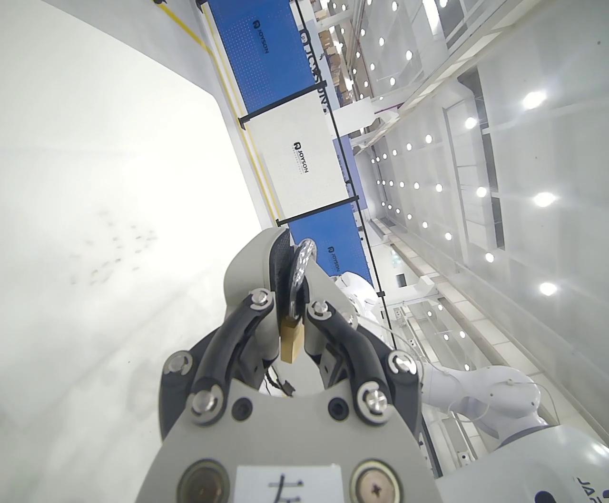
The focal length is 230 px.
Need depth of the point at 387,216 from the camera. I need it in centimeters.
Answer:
903.5 cm
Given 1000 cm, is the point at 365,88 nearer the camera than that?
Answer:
yep
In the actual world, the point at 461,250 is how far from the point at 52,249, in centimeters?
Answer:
889.2 cm
